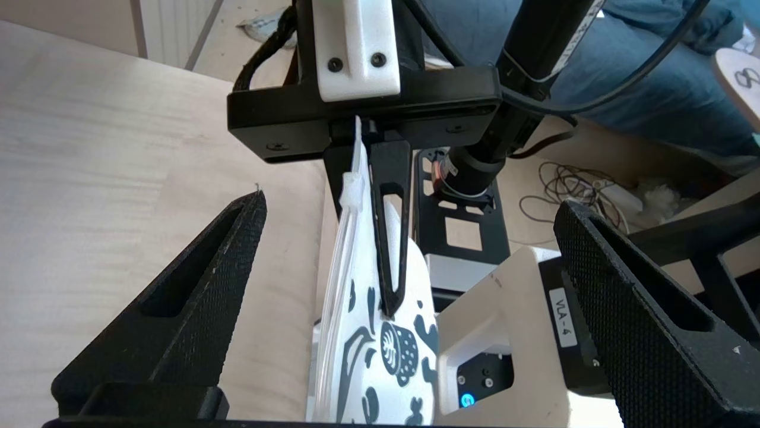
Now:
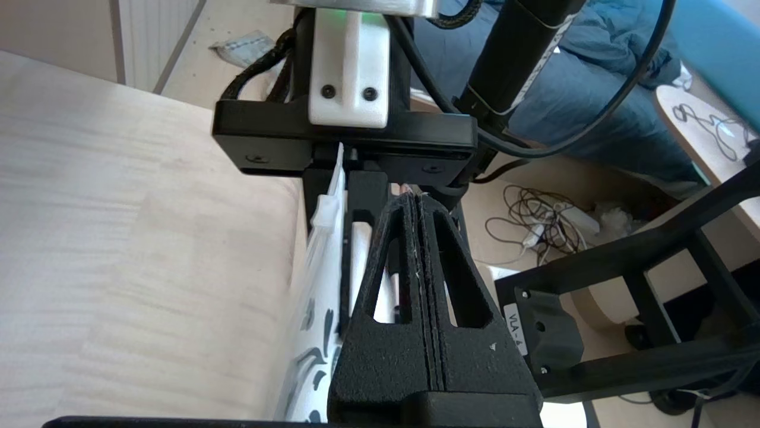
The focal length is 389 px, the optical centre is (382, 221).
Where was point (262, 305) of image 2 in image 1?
[289, 287]
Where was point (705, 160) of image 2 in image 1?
out of view
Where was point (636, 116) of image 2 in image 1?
[690, 85]
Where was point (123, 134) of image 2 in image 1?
[145, 109]
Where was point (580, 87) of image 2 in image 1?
[626, 54]
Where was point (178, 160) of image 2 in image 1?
[200, 136]
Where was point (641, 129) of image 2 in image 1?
[695, 99]
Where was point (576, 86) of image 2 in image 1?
[622, 54]
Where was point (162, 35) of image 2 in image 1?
[189, 15]
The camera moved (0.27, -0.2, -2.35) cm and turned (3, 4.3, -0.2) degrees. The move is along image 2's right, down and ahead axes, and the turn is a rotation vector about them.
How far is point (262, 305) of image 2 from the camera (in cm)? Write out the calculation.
Same point in image 1: (289, 287)
Lens distortion: small
Corrected for the turn = (289, 287) rotated by (-3, -4.3, 0.2) degrees = (256, 309)
Parallax in x = 256 − 262 = -6 px, too small to triangulate
Depth ≈ 30.7 cm
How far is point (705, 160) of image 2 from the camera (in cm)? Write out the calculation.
Same point in image 1: out of view, so can't triangulate
Depth ≈ 100.8 cm
